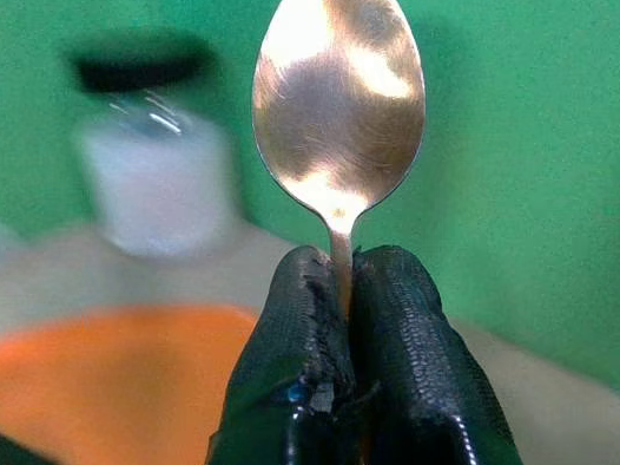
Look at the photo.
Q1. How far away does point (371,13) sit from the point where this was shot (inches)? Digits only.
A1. 4.4

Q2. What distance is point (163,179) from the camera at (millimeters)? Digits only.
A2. 329

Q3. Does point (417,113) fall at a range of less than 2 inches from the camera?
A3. No.

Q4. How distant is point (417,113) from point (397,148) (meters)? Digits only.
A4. 0.009

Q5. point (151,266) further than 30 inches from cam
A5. No.

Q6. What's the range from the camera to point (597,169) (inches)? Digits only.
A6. 8.0

